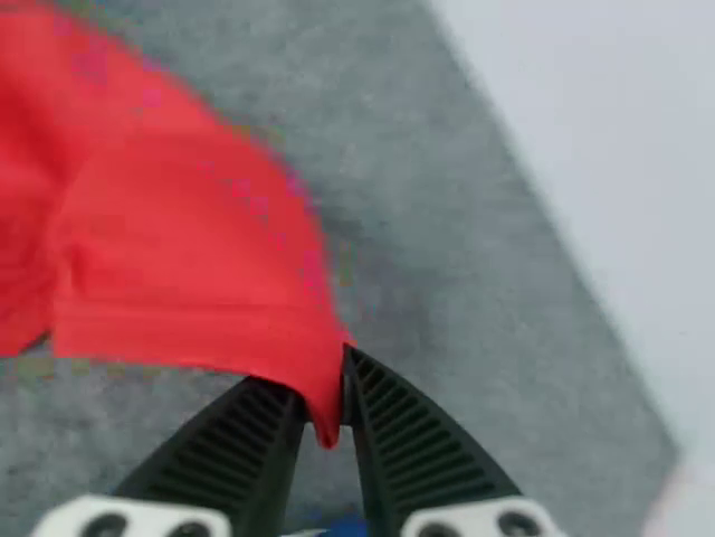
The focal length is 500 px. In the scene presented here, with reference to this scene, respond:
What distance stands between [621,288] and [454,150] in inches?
7.55

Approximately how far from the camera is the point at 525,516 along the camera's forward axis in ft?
0.244

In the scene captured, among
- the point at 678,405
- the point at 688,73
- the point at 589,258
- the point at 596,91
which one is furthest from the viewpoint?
the point at 678,405

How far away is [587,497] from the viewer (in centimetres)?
43.3

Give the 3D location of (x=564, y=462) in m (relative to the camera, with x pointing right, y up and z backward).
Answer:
(0.162, -0.159, -0.416)

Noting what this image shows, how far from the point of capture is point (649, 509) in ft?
1.580

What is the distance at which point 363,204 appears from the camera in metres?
0.311

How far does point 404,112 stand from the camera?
32.4 centimetres

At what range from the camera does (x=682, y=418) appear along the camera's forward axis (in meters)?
0.487

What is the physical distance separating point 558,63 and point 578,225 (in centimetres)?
13.5

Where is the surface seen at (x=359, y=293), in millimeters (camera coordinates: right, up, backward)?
(-5, -15, -313)

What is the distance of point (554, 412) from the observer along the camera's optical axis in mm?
408

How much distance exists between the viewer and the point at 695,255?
34.9 cm

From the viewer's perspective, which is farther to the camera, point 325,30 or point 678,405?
point 678,405

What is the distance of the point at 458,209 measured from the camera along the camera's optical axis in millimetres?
350

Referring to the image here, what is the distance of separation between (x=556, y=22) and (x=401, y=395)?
272 mm

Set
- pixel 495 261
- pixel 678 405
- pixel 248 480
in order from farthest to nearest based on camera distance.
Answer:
pixel 678 405, pixel 495 261, pixel 248 480

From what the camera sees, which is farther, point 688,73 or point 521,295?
point 521,295

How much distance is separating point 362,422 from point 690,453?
1.784 feet

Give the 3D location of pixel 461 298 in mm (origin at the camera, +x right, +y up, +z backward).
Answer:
(66, -20, -354)

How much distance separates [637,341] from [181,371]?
15.15 inches

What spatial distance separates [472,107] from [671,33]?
0.410 ft

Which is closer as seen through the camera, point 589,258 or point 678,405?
point 589,258
